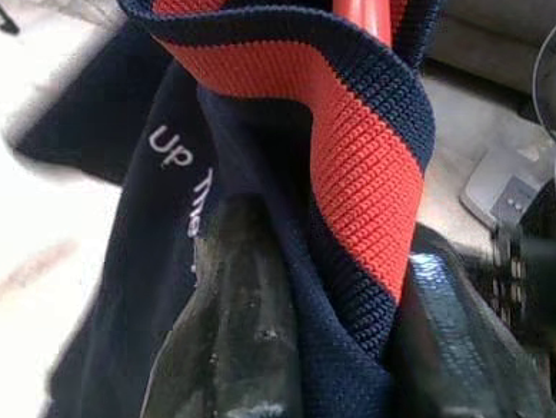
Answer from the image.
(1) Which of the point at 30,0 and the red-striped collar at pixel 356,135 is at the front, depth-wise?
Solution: red-striped collar at pixel 356,135
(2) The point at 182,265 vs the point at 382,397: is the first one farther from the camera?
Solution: yes
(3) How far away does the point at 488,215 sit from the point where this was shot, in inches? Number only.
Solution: 46.6
